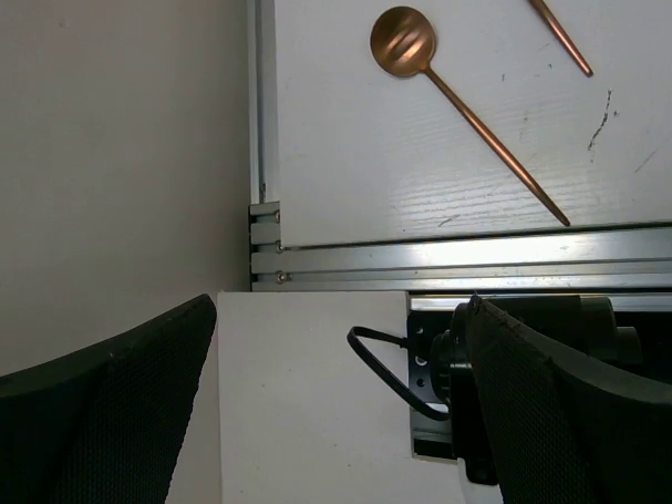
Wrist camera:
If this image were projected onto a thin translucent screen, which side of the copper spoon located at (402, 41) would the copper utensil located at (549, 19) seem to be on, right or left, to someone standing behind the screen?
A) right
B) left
B) left
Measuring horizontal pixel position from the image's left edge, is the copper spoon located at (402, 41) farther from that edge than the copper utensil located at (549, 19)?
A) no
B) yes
A) no
